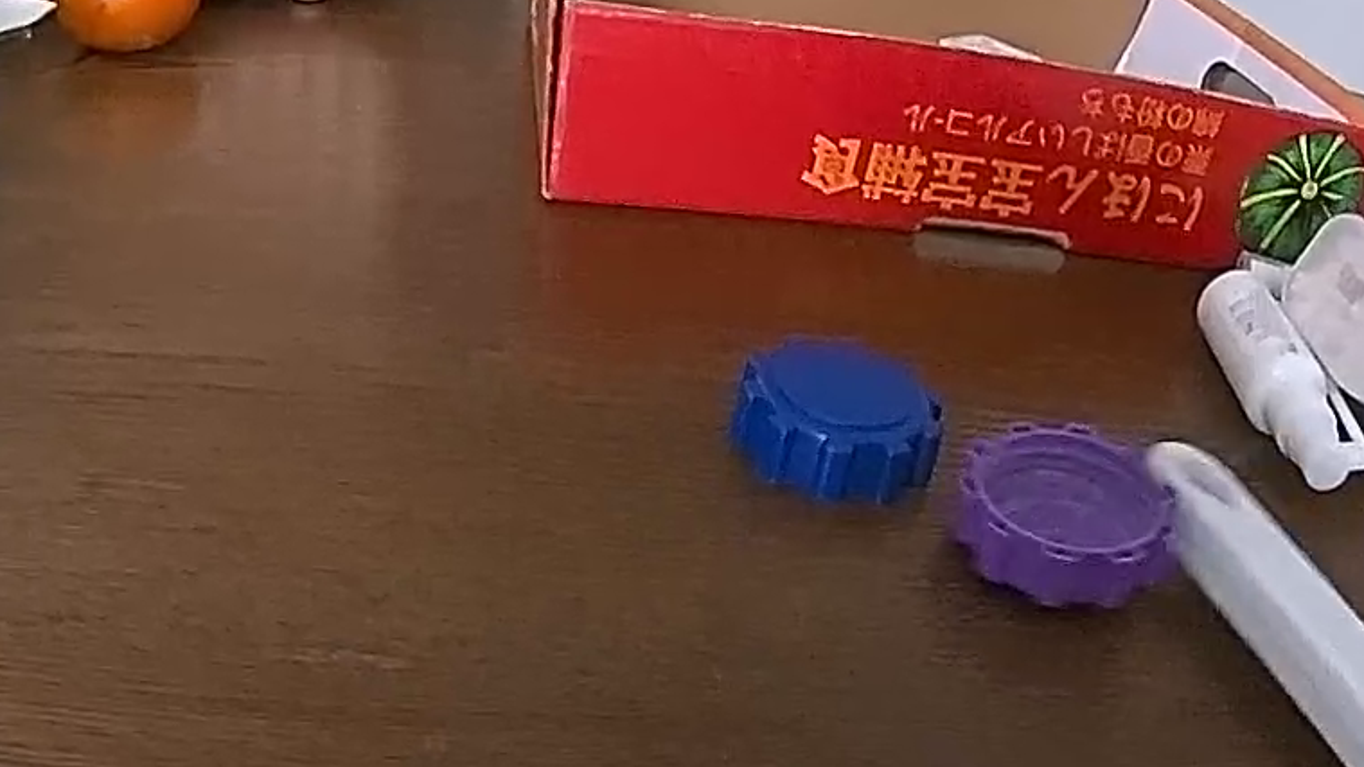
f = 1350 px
[request] Order the red cardboard box and the darker blue cap at column 834, row 421 by distance to the camera: which is closest? Tell me briefly.
[reply] The darker blue cap, it seems.
[request] Does the darker blue cap at column 834, row 421 surpass 110 mm in width?
[reply] No.
